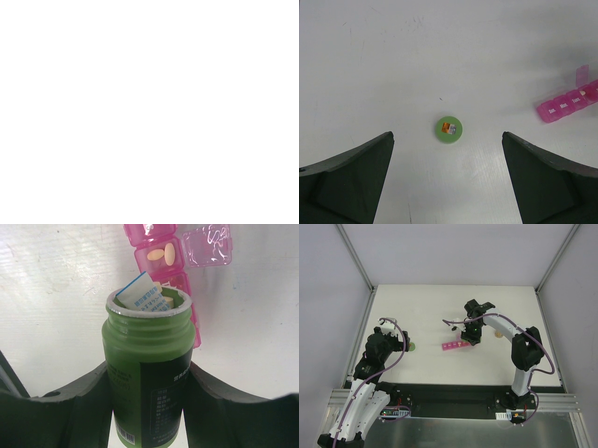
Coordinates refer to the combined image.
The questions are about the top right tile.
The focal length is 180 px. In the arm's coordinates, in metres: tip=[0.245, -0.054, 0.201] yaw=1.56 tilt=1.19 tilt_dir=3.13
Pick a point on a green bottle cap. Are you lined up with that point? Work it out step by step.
Green bottle cap: at (449, 130)
Going straight down, the gripper lands at: (447, 156)
Gap right in the picture ~ 0.004 m
Gap up in the picture ~ 0.044 m
Picture right, in the arm's axes = (cos(yaw), sin(yaw)) = (cos(1.56), sin(1.56)) = (0.011, 1.000)
Picture up, in the arm's axes = (-sin(yaw), cos(yaw)) = (-1.000, 0.011)
Move = gap right * picture right + gap up * picture up = 0.004 * (0.011, 1.000) + 0.044 * (-1.000, 0.011) = (-0.044, 0.004) m
Target = tip + move = (0.245, -0.054) + (-0.044, 0.004) = (0.201, -0.050) m
Distance to move = sqrt((-0.044)**2 + 0.004**2) = 0.044 m
Lined up (within 0.02 m)? 0.044 >= 0.02, so no
